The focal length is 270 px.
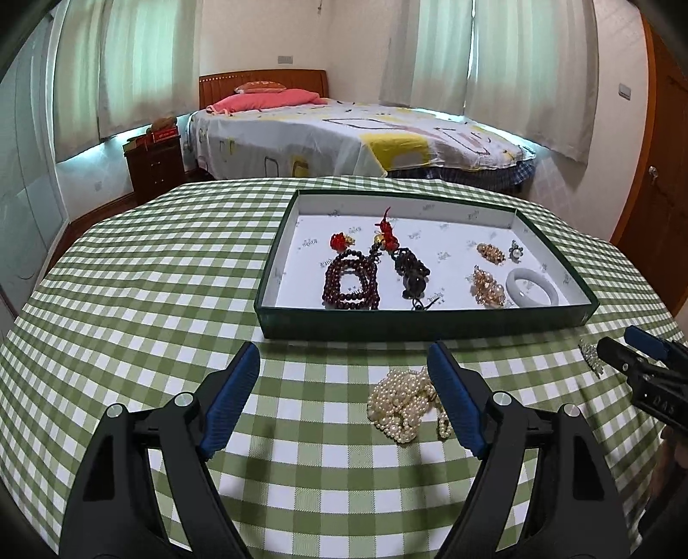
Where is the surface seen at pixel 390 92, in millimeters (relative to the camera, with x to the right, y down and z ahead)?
(377, -1516, 1766)

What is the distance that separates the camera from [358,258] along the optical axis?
0.881 ft

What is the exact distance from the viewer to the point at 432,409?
14.8 cm

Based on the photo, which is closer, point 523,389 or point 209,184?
point 523,389

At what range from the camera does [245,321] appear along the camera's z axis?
0.658 feet

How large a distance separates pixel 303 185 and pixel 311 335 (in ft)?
1.05

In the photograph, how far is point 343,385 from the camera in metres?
0.16

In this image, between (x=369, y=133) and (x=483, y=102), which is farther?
(x=483, y=102)

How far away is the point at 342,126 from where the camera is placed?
2.033 ft

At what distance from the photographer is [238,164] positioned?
3.337 ft

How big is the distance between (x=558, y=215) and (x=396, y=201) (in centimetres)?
163.2

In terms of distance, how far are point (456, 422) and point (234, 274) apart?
0.23 m

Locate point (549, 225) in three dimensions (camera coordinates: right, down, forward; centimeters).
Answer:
(38.9, -9.7, 38.5)

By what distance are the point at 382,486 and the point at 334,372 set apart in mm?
83

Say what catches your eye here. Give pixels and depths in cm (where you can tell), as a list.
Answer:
- dark green tray (430, 327): 17.9 cm
- pearl necklace (404, 406)
- bed (344, 133): 53.0 cm
- nightstand (155, 165): 146.2 cm
- red tassel charm (387, 234): 28.7 cm

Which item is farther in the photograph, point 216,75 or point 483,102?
point 216,75

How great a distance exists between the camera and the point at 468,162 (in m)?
0.77

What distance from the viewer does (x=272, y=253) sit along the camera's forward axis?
21.6cm
